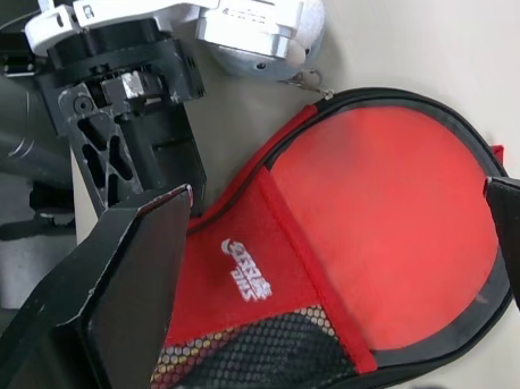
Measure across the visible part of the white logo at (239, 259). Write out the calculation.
Real size: about 3.7 cm
Endpoints: (229, 238), (260, 300)
Size in the image = sqrt((260 - 229)^2 + (300 - 238)^2) = 69 px
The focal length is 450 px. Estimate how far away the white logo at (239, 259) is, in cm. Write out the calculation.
Depth = focal length * real size / size in the image = 450 * 3.7 / 69 = 24.1 cm
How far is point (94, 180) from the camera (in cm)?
17.5
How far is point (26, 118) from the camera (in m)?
0.461
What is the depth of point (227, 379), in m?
0.219
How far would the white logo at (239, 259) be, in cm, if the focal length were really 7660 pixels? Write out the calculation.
Depth = focal length * real size / size in the image = 7660 * 3.7 / 69 = 410.8 cm
